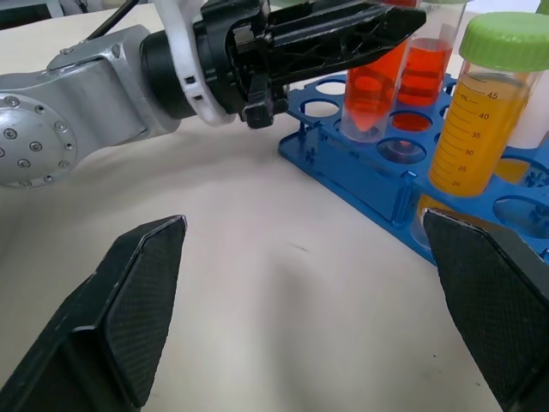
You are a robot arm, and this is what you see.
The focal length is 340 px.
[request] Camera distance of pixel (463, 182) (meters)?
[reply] 0.162 meters
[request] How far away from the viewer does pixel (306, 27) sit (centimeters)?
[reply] 15.6 centimeters
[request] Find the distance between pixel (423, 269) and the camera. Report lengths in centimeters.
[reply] 18.6 centimeters
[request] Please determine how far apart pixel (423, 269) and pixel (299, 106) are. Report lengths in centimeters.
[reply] 13.4 centimeters
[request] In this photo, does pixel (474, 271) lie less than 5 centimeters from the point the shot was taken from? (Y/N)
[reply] N
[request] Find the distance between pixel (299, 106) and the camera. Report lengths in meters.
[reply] 0.240 meters
